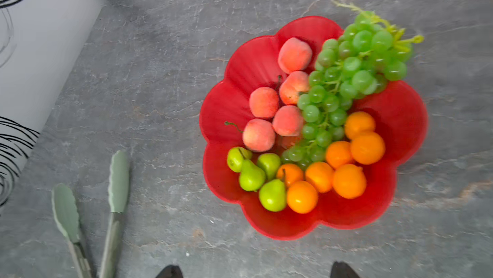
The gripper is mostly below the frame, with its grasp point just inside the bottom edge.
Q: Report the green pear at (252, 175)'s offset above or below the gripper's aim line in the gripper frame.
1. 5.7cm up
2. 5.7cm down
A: 2.
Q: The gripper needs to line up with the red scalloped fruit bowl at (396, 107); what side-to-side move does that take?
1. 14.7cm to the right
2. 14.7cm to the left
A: 1.
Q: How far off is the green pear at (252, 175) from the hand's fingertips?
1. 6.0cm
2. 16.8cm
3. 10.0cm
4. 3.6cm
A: 2.
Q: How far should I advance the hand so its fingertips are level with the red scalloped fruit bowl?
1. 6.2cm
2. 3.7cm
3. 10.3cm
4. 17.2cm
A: 4.
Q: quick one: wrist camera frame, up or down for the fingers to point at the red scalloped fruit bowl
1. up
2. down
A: 1.
